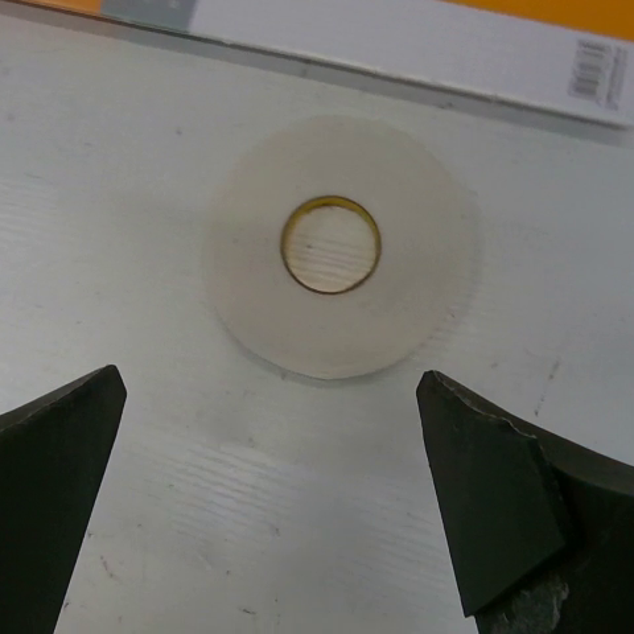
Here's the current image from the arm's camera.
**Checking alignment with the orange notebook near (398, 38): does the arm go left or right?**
right

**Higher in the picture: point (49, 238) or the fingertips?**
point (49, 238)

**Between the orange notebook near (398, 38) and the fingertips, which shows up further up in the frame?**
the orange notebook near (398, 38)

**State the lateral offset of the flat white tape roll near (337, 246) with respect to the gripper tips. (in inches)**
right: 1.0

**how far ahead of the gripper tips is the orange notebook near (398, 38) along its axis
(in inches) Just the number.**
5.7

